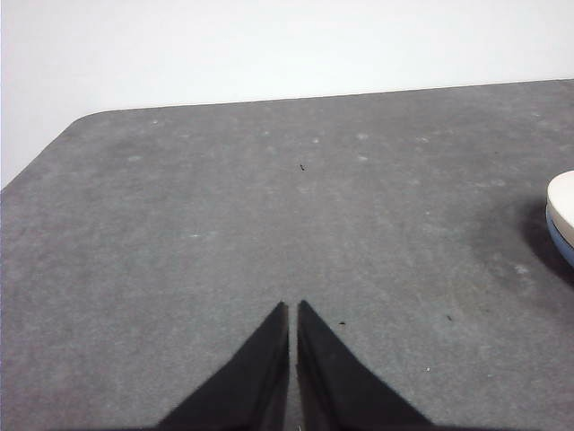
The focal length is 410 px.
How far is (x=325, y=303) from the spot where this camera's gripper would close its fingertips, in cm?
17.5

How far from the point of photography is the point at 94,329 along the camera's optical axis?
28.2 centimetres

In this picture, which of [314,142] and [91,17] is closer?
[314,142]

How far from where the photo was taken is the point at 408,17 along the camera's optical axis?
26.46 inches

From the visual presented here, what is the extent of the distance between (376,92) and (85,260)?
1.850 feet

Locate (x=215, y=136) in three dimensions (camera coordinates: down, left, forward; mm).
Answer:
(-113, 111, 580)

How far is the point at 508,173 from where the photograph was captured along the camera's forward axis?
0.45 metres

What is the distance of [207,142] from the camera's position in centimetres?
56.4

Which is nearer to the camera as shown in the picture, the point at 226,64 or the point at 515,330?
the point at 515,330

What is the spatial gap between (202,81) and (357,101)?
0.868ft

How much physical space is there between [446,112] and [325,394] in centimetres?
63.0

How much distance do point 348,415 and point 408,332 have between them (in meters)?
0.21

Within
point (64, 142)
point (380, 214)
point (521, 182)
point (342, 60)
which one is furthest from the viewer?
point (342, 60)

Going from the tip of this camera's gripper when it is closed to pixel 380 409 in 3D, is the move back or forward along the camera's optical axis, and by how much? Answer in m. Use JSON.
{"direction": "back", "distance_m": 0.053}

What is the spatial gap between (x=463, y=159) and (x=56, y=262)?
1.448 feet

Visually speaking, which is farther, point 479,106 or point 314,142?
point 479,106

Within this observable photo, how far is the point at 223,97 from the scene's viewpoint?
2.319ft

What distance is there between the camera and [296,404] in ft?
0.75

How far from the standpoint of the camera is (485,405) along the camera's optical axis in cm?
22.4

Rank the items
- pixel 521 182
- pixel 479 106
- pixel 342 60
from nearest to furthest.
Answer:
pixel 521 182 < pixel 479 106 < pixel 342 60

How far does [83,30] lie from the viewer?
2.061 feet

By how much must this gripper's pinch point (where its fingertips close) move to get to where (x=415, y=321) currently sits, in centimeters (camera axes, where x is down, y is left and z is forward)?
(4.2, -8.1, 15.2)

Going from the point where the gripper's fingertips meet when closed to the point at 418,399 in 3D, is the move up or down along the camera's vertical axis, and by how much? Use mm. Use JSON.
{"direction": "down", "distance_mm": 72}

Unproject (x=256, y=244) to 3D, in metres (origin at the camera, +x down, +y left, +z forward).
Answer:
(0.025, 0.033, 0.358)

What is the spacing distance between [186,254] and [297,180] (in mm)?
164

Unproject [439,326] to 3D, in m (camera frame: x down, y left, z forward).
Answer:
(0.073, -0.097, 0.272)

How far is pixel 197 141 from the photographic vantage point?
22.40 inches
